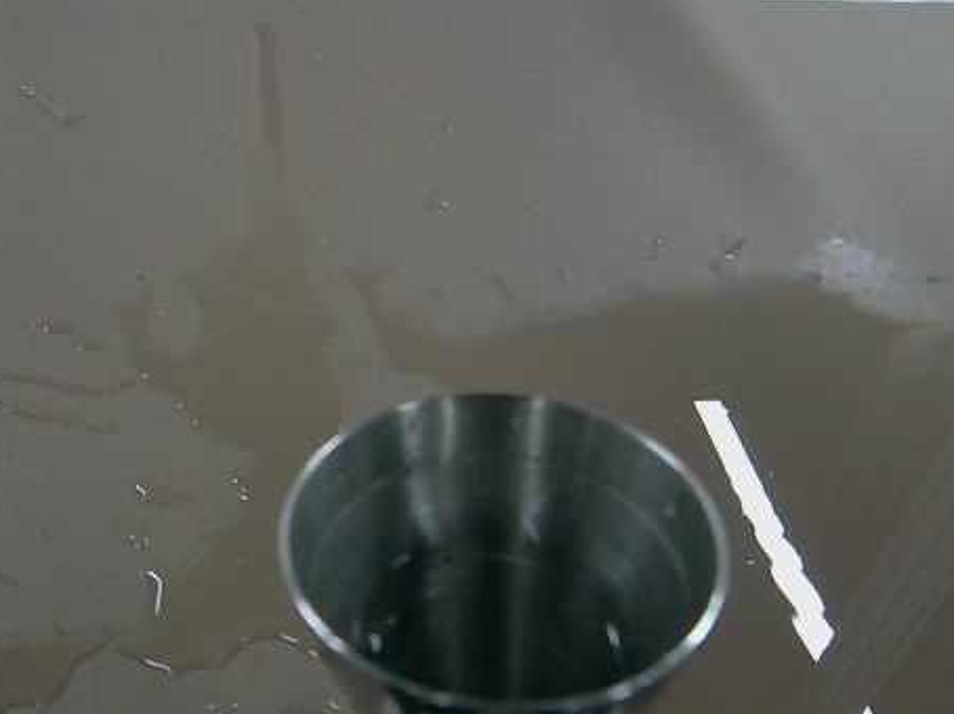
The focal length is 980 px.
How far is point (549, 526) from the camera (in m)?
0.188
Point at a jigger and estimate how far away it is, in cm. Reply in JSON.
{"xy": [505, 561], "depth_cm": 18.9}
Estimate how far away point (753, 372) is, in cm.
30.1
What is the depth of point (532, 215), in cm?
35.9
